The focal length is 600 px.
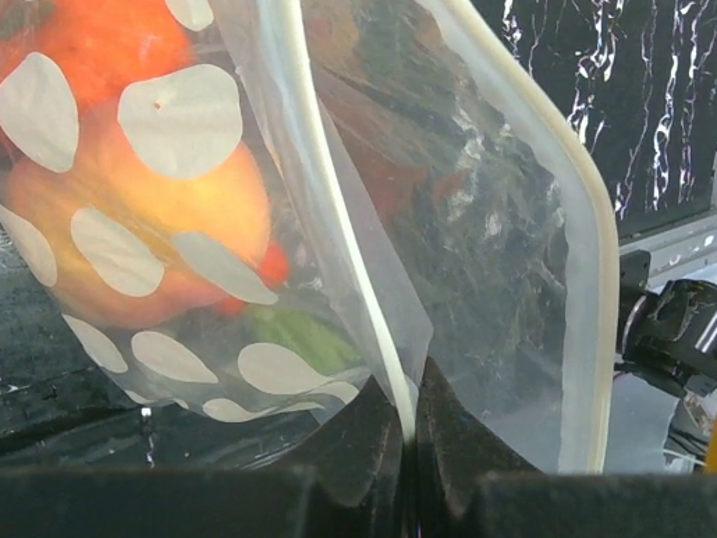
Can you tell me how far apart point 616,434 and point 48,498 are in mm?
732

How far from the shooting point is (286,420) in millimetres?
393

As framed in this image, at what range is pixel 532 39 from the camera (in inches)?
16.75

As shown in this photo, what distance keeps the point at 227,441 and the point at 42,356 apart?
11.9 cm

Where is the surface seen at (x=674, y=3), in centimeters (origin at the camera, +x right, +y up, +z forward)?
(27.9, 23.4, 51.0)

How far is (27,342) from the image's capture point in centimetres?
29.4

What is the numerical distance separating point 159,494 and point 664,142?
0.628m

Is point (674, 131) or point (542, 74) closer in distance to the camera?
point (542, 74)

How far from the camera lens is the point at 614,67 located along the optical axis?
1.596 ft

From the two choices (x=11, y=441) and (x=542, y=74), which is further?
(x=542, y=74)

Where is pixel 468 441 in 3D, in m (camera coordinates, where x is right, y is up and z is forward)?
(0.016, -0.025, 0.086)

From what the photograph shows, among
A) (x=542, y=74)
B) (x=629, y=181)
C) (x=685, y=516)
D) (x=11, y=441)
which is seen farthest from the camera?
(x=629, y=181)

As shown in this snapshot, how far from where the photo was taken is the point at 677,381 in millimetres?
439

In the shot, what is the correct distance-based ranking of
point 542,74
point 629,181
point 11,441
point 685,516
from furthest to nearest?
point 629,181
point 542,74
point 11,441
point 685,516

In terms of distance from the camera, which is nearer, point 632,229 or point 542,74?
point 542,74

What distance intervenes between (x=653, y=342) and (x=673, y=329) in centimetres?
1.7

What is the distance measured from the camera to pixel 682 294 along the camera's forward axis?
446mm

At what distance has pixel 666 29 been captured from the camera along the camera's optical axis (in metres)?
0.514

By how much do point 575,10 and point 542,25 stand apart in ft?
0.130

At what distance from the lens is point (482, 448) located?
0.274 feet

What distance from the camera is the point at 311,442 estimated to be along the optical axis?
8.8cm

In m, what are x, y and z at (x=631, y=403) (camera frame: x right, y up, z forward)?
(0.319, -0.157, 0.667)

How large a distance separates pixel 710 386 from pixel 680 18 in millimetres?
331
